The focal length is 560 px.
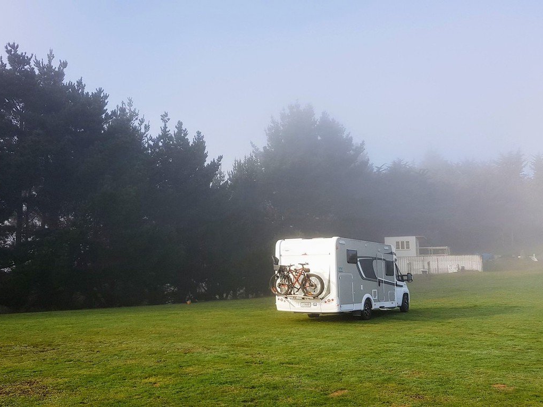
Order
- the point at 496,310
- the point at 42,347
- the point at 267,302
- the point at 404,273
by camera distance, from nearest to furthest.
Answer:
the point at 42,347 → the point at 496,310 → the point at 267,302 → the point at 404,273

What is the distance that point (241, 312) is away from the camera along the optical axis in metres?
21.8

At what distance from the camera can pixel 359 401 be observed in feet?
24.3

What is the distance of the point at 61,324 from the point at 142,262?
15.3 meters

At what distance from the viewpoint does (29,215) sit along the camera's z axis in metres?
33.9

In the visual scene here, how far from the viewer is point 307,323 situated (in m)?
17.3

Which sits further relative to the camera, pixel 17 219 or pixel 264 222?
pixel 264 222

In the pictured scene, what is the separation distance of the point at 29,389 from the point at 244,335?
6.85m

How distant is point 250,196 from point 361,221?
1801 centimetres

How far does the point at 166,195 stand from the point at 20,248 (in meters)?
11.9

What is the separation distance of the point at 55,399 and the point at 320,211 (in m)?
49.7

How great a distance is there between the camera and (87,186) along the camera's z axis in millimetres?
33873

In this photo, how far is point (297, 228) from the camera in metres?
51.7

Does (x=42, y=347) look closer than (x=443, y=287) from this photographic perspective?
Yes

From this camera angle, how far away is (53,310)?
28.6m

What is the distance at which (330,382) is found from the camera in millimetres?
8568

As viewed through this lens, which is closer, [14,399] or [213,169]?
[14,399]

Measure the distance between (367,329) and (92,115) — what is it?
2602 centimetres

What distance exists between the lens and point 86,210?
31.1m

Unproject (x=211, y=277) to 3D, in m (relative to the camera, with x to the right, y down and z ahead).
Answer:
(-4.04, 4.95, 37.75)

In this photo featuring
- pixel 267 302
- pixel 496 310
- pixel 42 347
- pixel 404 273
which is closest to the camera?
pixel 42 347

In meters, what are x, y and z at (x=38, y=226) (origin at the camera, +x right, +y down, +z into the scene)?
(-14.17, 1.37, 33.60)

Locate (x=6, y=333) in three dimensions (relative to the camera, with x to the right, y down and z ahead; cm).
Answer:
(-691, 340, 1438)
